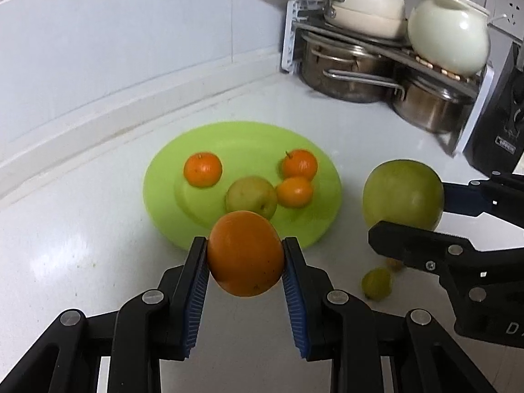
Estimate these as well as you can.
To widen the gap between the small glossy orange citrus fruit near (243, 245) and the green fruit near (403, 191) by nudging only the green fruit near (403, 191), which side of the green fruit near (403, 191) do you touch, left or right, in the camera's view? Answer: left
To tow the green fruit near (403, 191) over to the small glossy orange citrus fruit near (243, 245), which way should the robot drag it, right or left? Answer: left
